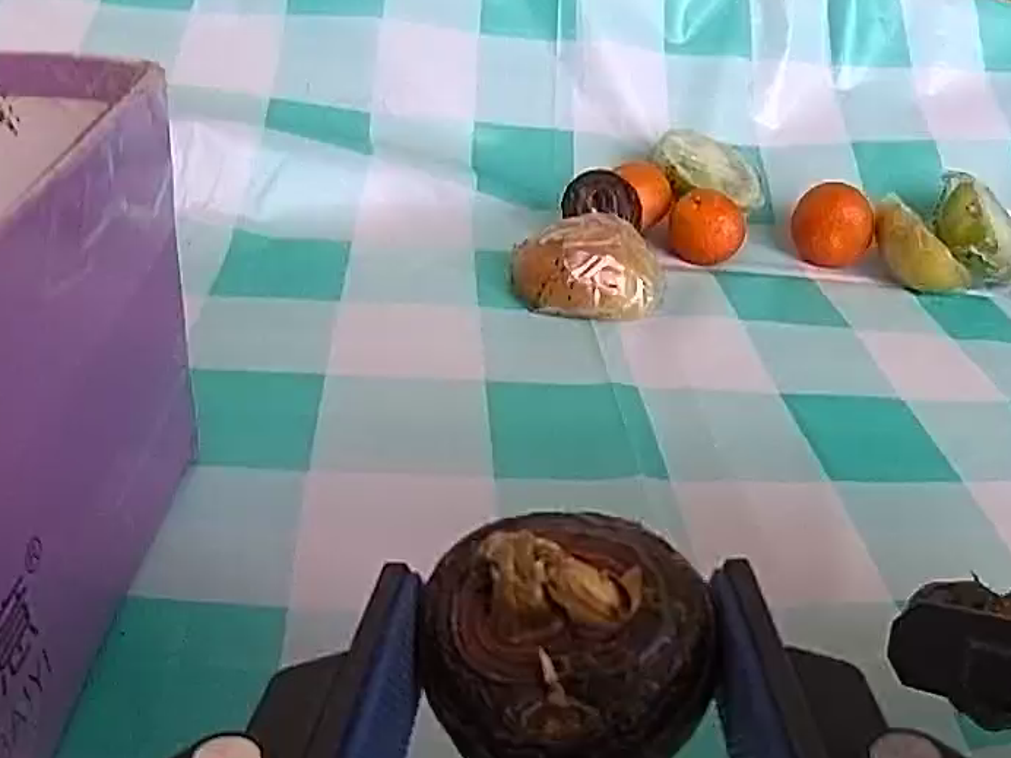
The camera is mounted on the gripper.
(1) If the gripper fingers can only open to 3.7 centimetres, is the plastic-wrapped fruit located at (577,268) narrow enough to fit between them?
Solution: no
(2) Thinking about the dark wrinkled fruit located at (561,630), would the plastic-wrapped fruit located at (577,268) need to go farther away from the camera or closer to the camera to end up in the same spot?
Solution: closer
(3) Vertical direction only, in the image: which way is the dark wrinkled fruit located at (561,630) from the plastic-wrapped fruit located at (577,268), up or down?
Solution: down
